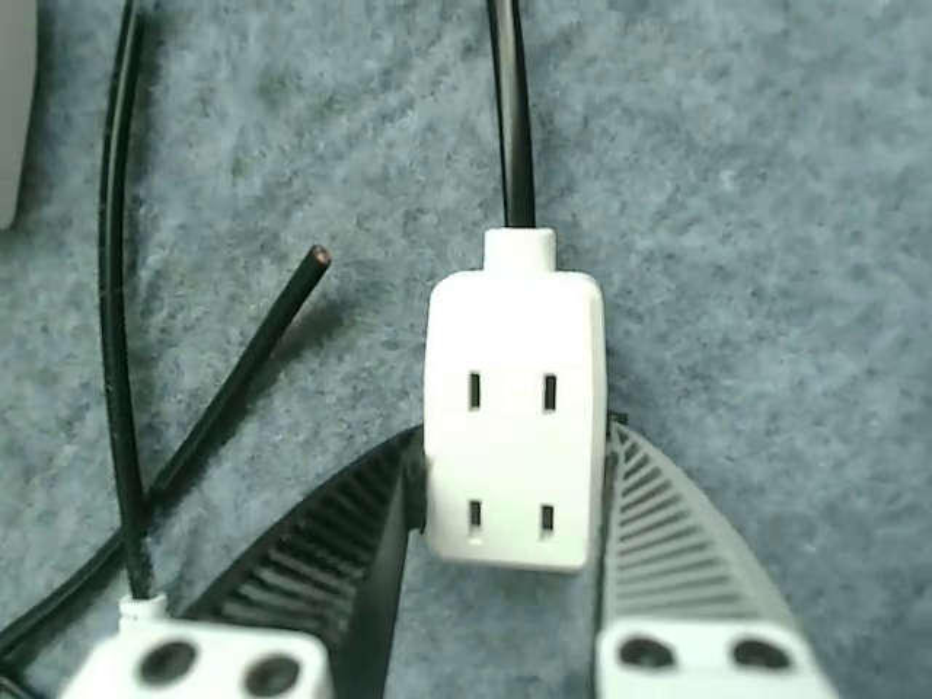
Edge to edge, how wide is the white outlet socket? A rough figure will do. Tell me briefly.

My estimate is 3 cm.

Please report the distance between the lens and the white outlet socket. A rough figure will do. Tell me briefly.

Roughly 10 cm from the viewpoint.

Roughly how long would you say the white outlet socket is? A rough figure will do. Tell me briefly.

Probably 5 cm.

